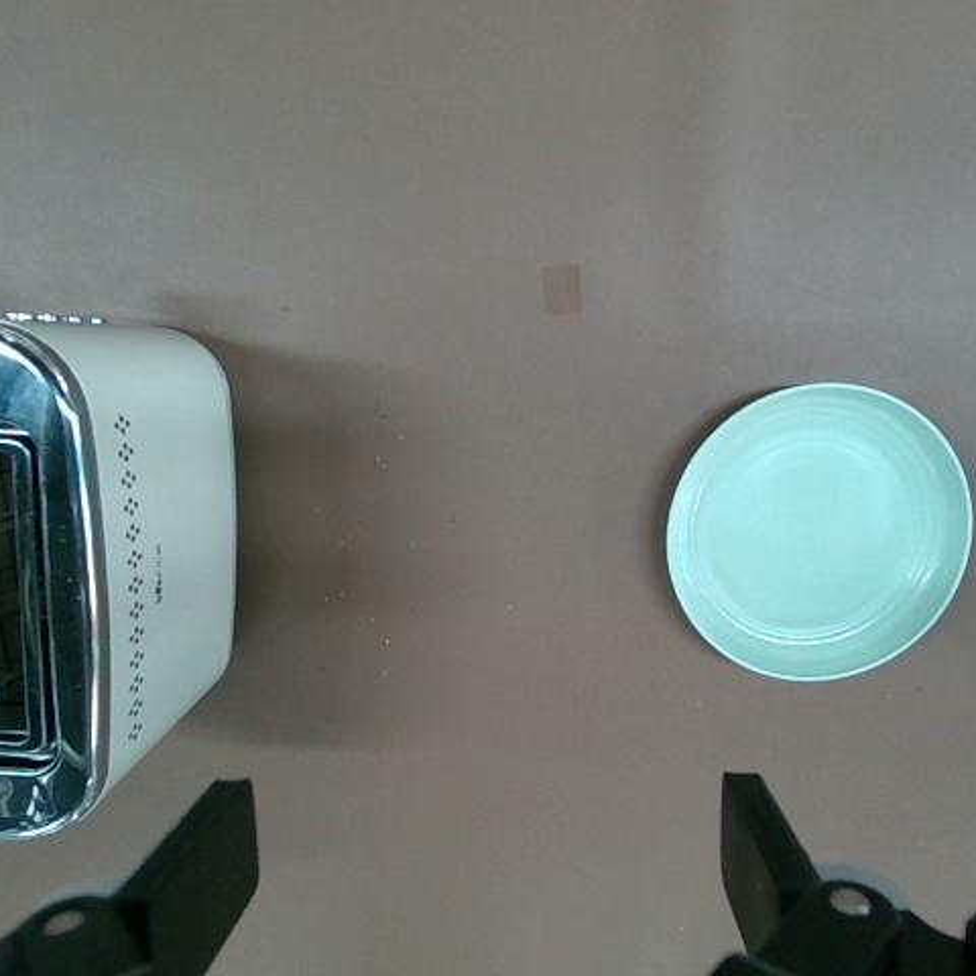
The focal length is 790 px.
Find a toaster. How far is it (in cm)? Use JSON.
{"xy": [59, 456], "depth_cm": 33.8}
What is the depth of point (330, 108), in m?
0.48
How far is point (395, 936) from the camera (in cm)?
59.3
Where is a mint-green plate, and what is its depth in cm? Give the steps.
Pixel: (818, 519)
Opposite edges: (667, 532), (970, 532)
Span in the image = 970 − 667 = 303 px
Real span ≈ 19.9 cm
Depth = focal length × real span ÷ span in the image = 790 × 19.9 ÷ 303 = 51.9 cm
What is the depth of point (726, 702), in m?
0.56
